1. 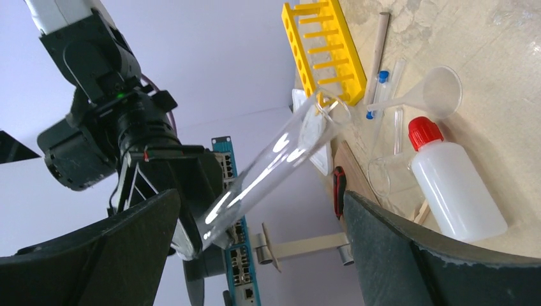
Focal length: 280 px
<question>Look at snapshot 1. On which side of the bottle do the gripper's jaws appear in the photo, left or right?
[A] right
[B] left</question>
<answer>B</answer>
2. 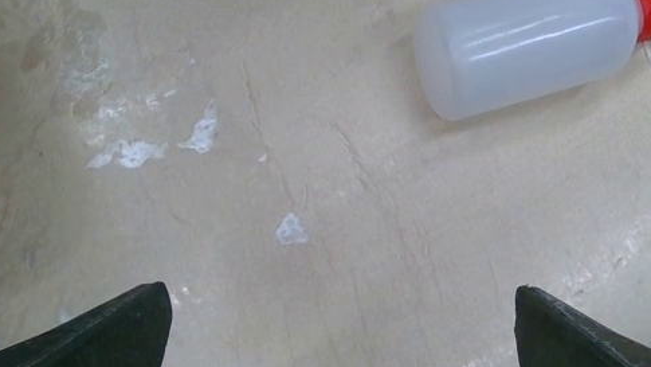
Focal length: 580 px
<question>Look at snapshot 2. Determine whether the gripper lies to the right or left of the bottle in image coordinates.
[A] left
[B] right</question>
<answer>A</answer>
